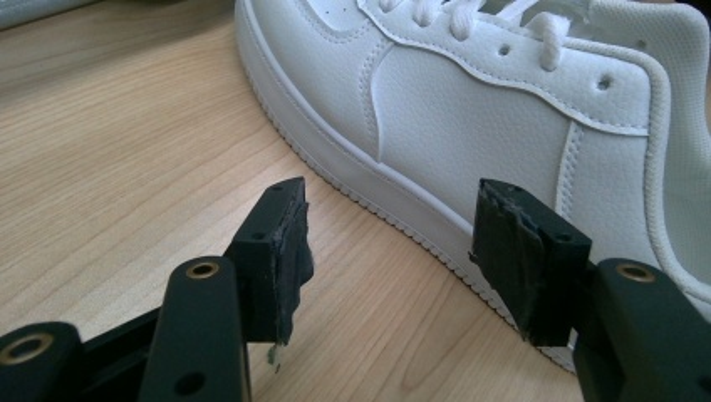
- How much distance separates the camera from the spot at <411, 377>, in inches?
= 5.6
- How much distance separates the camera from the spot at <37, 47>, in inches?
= 6.5
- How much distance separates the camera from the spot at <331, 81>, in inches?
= 5.8
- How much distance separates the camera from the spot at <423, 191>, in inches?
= 5.8
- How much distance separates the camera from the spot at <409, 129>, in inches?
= 5.5
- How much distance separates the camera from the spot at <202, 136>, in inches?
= 6.6
